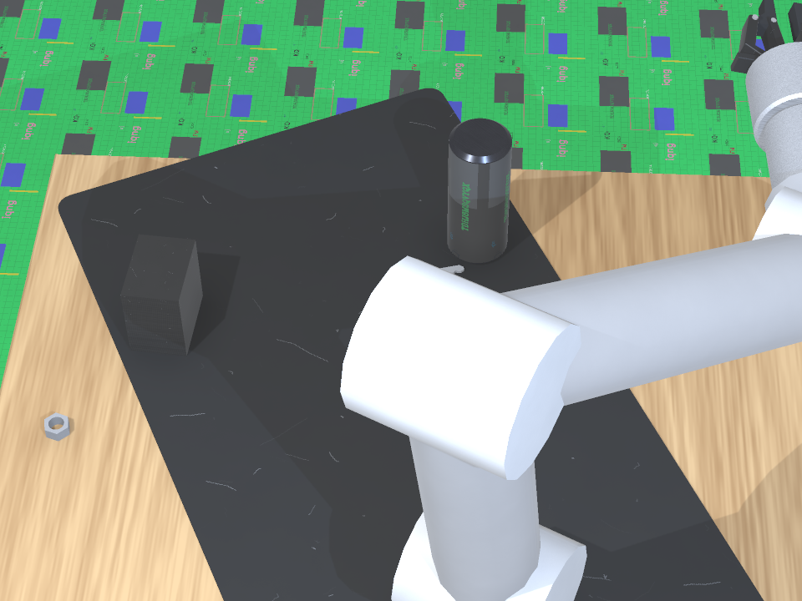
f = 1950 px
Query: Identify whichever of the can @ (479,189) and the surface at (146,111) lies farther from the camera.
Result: the surface at (146,111)
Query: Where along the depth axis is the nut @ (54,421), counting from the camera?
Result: 160 centimeters
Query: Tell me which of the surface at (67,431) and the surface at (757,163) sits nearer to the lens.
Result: the surface at (67,431)
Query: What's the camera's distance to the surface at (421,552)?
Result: 134 centimeters
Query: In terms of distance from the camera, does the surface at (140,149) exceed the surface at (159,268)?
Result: yes
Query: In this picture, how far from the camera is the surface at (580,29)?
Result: 319 centimeters
